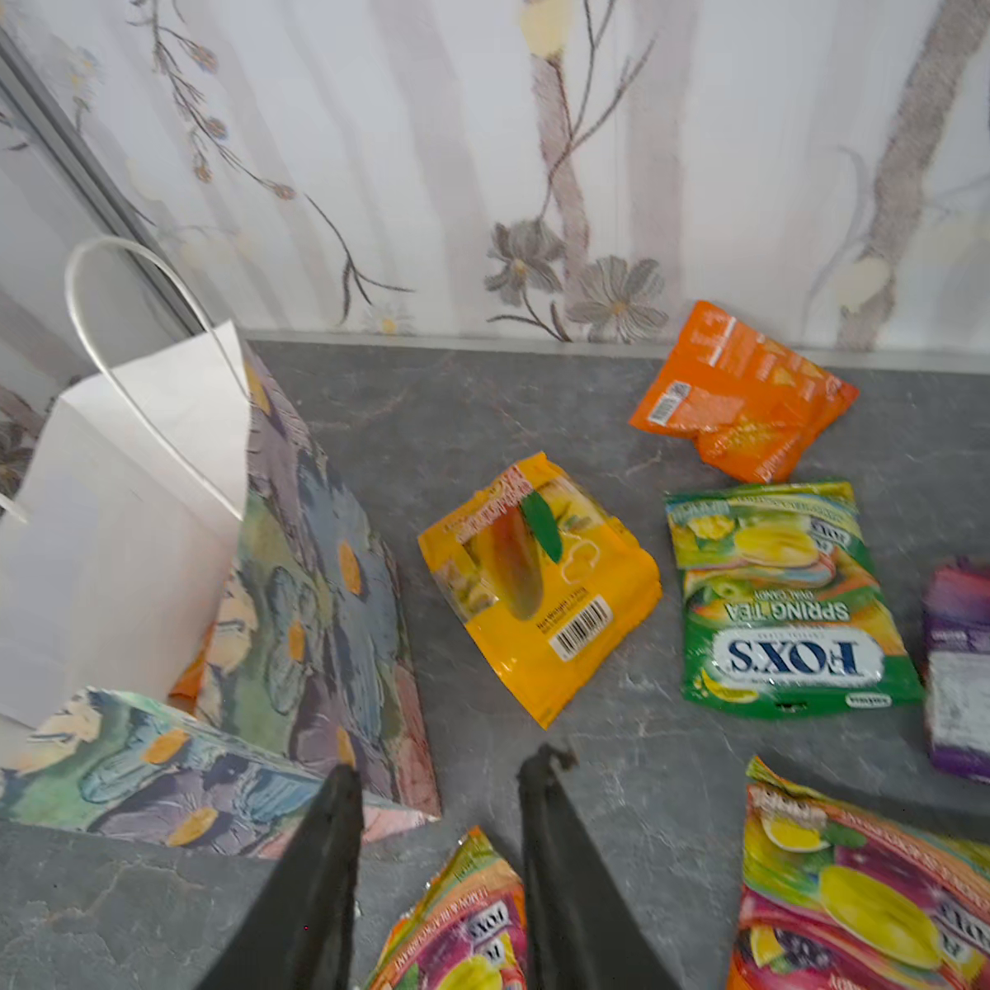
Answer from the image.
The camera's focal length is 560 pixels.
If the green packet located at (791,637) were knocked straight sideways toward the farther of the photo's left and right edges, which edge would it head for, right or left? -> Left.
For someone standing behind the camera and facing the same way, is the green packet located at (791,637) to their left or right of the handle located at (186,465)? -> Right.
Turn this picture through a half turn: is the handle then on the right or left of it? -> Right.
